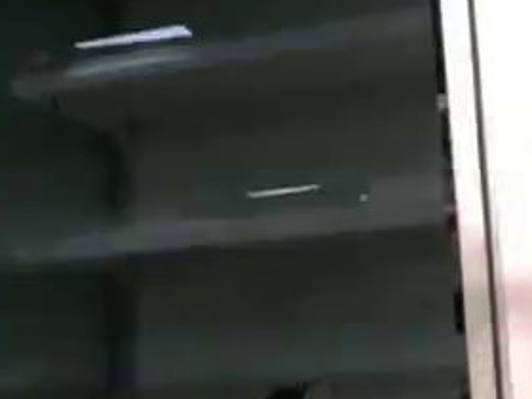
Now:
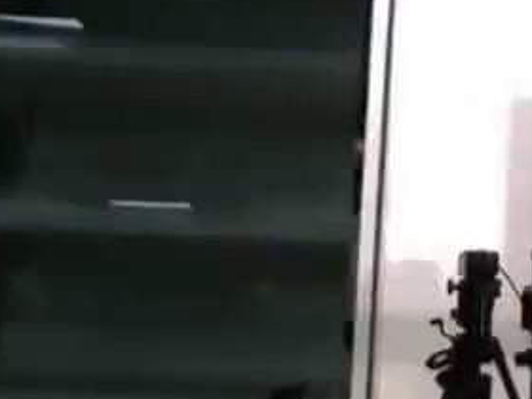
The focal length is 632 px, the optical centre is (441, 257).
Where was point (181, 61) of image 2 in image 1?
[248, 53]
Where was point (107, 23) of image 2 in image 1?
[184, 26]
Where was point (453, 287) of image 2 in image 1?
out of view
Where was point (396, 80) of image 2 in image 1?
[484, 25]
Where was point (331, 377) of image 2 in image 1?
[450, 363]
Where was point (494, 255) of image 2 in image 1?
out of view
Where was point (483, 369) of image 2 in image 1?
out of view
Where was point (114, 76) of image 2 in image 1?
[191, 82]
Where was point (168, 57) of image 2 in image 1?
[234, 52]
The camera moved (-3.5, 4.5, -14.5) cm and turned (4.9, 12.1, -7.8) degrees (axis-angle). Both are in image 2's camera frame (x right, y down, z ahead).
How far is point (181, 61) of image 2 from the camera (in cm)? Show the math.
Same point in image 1: (248, 53)
Lens distortion: small
Corrected for the turn = (248, 53) rotated by (-4.9, -12.1, 7.8) degrees = (127, 61)
Parallax in x = 127 - 181 = -54 px
Pixels from centre = 127 - 441 = -314 px
Depth = (focal length × move right - pixels from centre × move ahead) / parallax = (632 × (-3.5) - (-314) × (-14.5)) / (-54) = (-2212 - 4553) / (-54) = -6765 / (-54) = 125.3 cm
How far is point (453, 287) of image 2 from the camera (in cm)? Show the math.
Same point in image 1: out of view, so can't triangulate
Depth ≈ 136.9 cm
